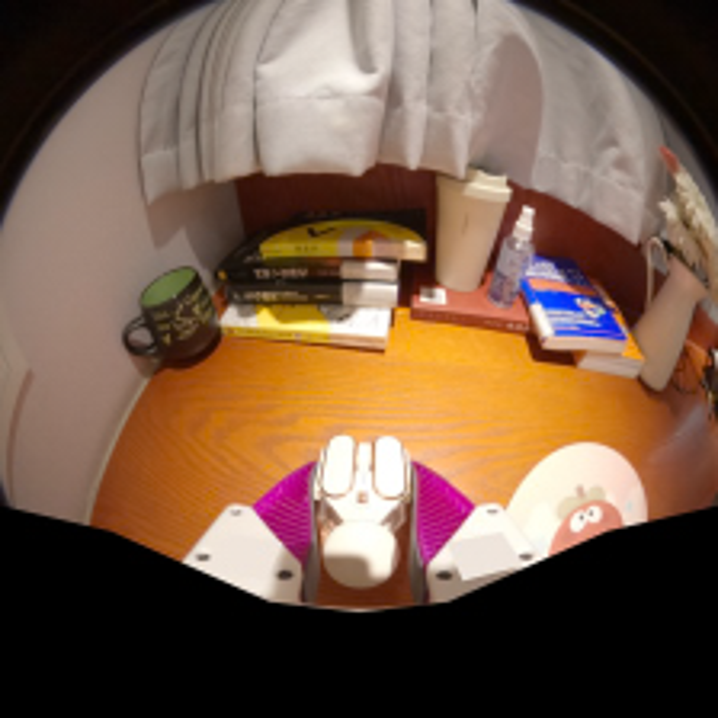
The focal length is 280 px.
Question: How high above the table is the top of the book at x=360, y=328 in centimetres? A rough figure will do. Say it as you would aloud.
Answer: Three centimetres

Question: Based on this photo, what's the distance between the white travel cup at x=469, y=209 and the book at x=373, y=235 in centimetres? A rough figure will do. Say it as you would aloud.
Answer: Twelve centimetres

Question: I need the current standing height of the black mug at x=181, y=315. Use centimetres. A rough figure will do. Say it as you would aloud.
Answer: Ten centimetres

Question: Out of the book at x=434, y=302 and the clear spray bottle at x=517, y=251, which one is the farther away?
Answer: The book

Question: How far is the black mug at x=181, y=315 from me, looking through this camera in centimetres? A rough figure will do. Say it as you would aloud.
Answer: Twenty-six centimetres

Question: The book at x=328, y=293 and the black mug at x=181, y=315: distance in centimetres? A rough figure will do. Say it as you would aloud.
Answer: Seventeen centimetres

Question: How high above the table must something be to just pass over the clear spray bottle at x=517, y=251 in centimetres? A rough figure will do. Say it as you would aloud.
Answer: Fourteen centimetres

